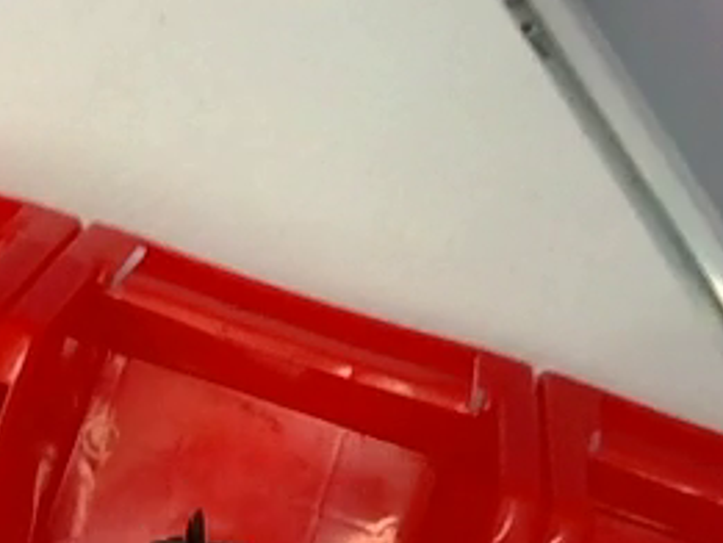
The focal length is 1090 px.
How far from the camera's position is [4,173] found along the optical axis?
31.2 centimetres

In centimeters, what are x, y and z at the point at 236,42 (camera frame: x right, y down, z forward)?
(-3.8, -6.8, 33.3)

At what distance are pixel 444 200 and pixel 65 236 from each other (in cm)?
11.5

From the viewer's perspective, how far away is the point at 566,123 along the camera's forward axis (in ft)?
1.113

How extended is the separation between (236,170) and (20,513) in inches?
4.87

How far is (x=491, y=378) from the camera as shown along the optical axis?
26.6 cm

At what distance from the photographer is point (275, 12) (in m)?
0.337

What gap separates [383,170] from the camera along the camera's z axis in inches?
12.88

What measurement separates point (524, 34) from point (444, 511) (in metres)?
0.164

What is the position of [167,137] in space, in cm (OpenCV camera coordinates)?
(-5.7, -3.9, 32.1)

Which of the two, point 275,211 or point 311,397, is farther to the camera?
point 275,211

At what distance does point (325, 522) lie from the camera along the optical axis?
292 millimetres

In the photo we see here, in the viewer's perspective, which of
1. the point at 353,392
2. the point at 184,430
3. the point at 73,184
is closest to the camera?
the point at 353,392

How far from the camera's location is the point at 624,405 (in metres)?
0.278

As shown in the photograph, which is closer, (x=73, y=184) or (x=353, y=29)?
(x=73, y=184)

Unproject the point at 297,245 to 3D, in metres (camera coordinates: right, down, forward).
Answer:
(-0.019, -0.007, 0.317)

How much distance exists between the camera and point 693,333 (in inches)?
12.80

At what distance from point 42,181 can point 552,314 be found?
151mm

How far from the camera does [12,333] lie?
0.729 ft

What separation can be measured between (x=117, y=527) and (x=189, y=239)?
0.278 ft

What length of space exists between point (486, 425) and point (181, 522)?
0.088m

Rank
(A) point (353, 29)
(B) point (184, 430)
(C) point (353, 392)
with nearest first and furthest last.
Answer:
(C) point (353, 392)
(B) point (184, 430)
(A) point (353, 29)

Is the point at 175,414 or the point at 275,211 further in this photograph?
the point at 275,211
